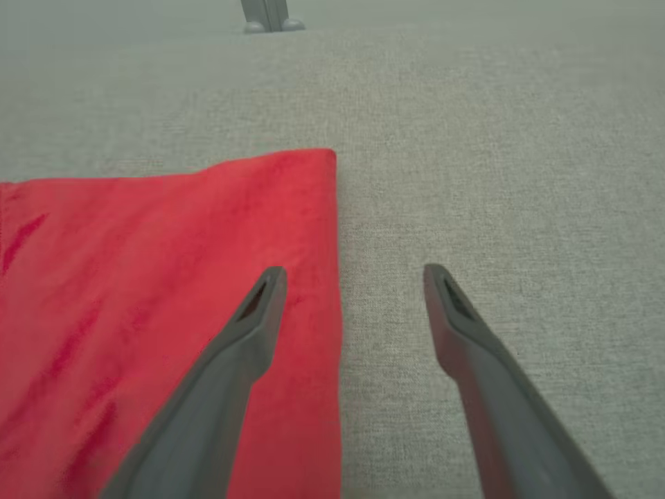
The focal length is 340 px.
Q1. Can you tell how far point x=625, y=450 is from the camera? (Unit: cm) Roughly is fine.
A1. Roughly 14 centimeters.

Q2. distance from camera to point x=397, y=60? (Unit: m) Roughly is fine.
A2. The camera is 0.28 meters from point x=397, y=60.

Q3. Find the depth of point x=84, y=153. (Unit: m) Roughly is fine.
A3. I'd estimate 0.25 meters.

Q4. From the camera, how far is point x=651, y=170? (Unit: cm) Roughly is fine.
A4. Around 20 centimeters.

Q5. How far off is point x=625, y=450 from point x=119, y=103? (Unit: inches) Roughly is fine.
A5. I get 15 inches.

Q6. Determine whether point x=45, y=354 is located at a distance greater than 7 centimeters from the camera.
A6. yes

